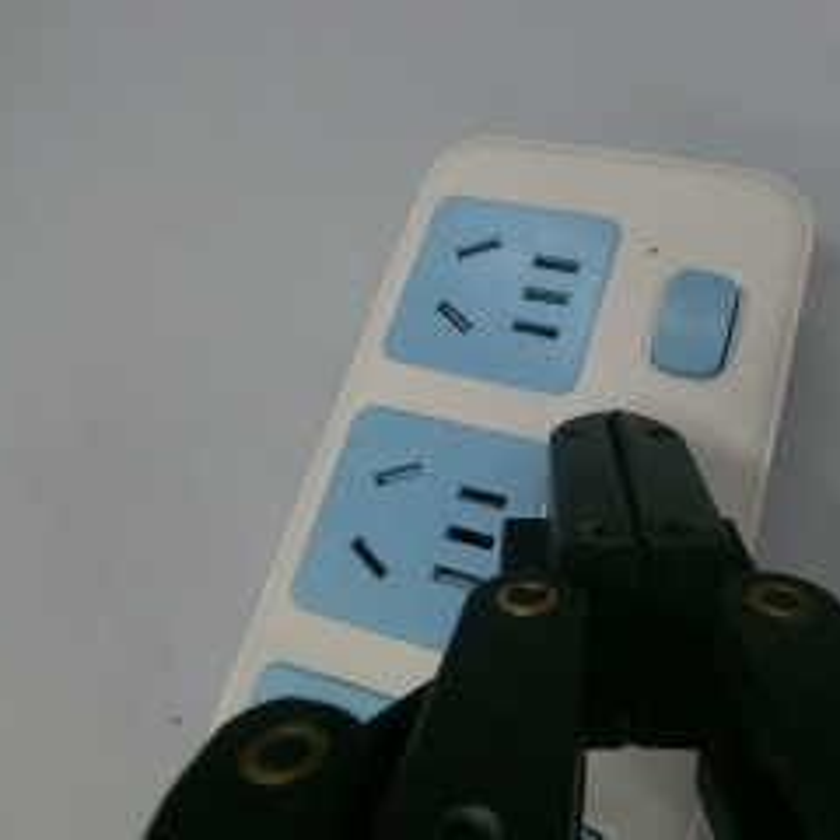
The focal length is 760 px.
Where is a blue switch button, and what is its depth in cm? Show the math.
Position in the image: (698, 306)
Edges: (659, 316), (731, 332)
Size in the image = sqrt((731 - 659)^2 + (332 - 316)^2) = 74 px
Physical size ≈ 1.1 cm
Distance = focal length * physical size / size in the image = 760 * 1.1 / 74 = 11.3 cm
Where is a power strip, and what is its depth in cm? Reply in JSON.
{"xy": [596, 285], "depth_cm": 12.4}
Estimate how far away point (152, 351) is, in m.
0.17
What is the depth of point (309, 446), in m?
0.15
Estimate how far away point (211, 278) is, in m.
0.17
